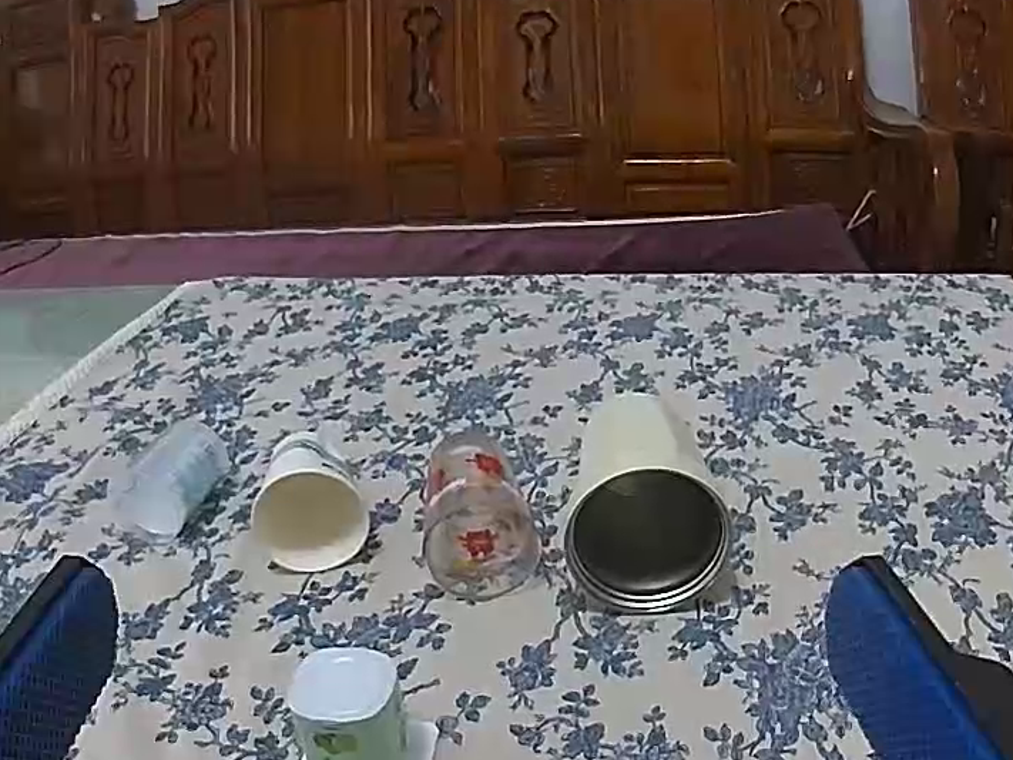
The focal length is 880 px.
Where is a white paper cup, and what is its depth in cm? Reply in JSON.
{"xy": [314, 518], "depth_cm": 52.2}
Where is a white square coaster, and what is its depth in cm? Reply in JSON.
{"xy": [423, 736], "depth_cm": 39.5}
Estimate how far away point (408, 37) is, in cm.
162.7
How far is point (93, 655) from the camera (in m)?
0.103
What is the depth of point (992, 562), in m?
0.449
